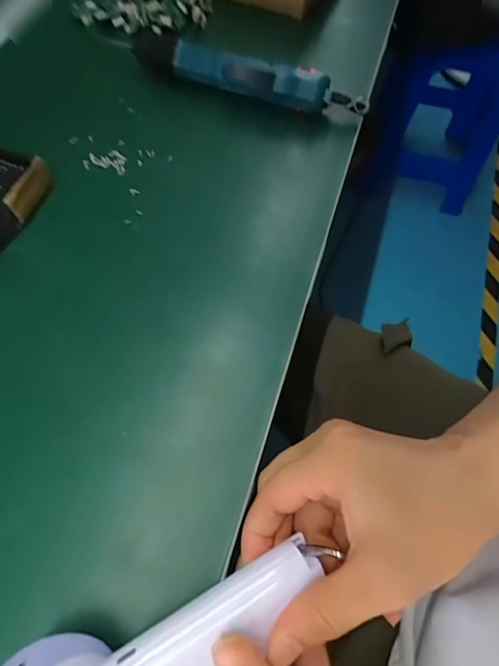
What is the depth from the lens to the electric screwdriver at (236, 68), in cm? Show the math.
Edges: (134, 48), (368, 105)
Actual span across the view ≈ 22.5 cm
Span in pixels = √((368 − 134)² + (105 − 48)²) = 241 px
Focal length ≈ 410 px
Depth = focal length × actual span ÷ span in pixels = 410 × 22.5 ÷ 241 = 38.3 cm
